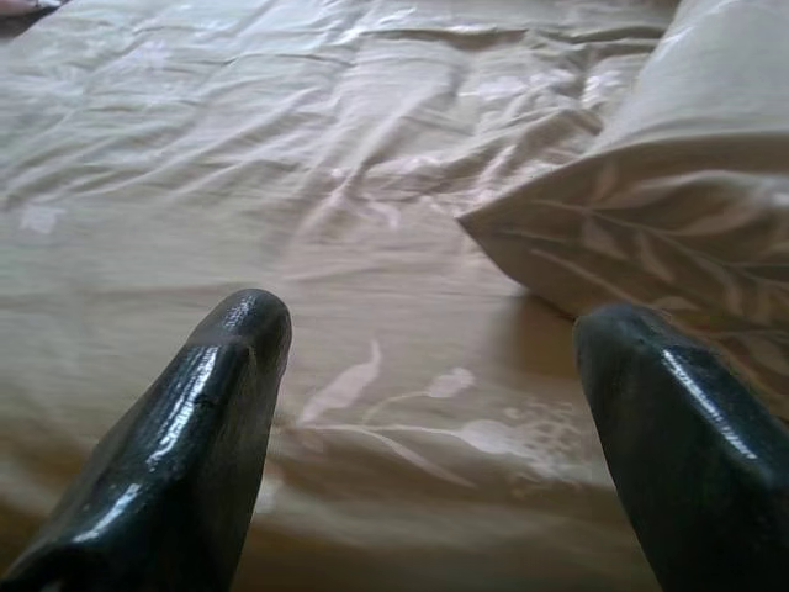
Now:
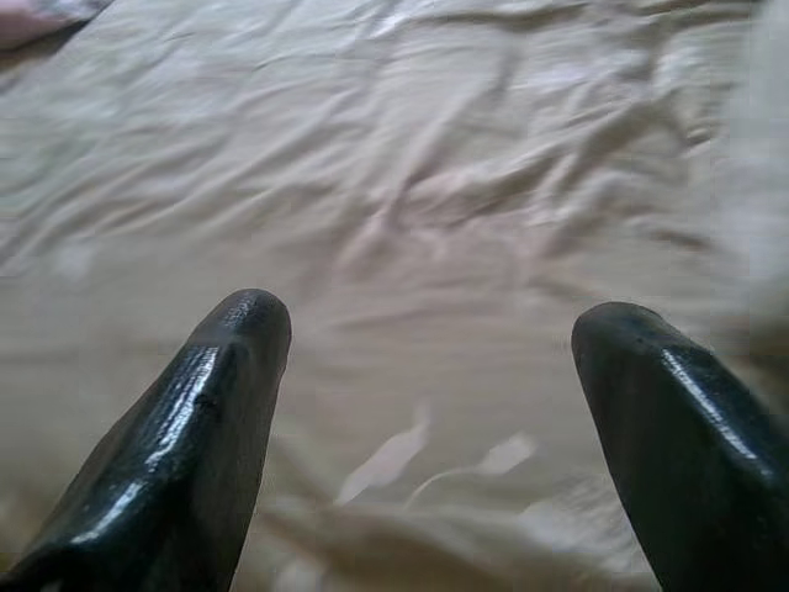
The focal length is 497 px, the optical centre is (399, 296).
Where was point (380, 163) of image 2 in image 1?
[341, 148]
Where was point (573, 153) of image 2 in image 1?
[513, 145]
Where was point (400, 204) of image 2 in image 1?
[359, 181]
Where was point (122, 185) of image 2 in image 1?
[91, 155]
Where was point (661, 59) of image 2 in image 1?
[588, 80]
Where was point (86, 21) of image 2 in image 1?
[53, 8]
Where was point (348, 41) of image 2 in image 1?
[312, 45]
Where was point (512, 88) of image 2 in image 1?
[461, 94]
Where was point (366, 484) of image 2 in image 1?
[325, 406]
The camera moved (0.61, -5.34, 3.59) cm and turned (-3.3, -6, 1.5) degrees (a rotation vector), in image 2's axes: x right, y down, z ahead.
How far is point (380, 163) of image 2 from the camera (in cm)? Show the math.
Match in image 1: (341, 148)
Lens distortion: small
Without the rotation = (341, 148) rotated by (3.3, 6, -1.5) degrees = (388, 118)
Disparity in y = 118 - 163 = -45 px
Pixels from centre = 118 - 296 = -178 px
Depth = (focal length * move down - pixels from centre * move ahead) / disparity = (497 * (-5.34) - (-178) * 3.59) / (-45) = (-2653.98 - (-639.02)) / (-45) = -2014.96 / (-45) = 44.8 cm
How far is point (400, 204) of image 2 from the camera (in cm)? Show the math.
Match in image 1: (359, 181)
Lens distortion: small
Without the rotation = (359, 181) rotated by (3.3, 6, -1.5) degrees = (408, 151)
Disparity in y = 151 - 204 = -53 px
Pixels from centre = 151 - 296 = -145 px
Depth = (focal length * move down - pixels from centre * move ahead) / disparity = (497 * (-5.34) - (-145) * 3.59) / (-53) = (-2653.98 - (-520.55)) / (-53) = -2133.43 / (-53) = 40.3 cm
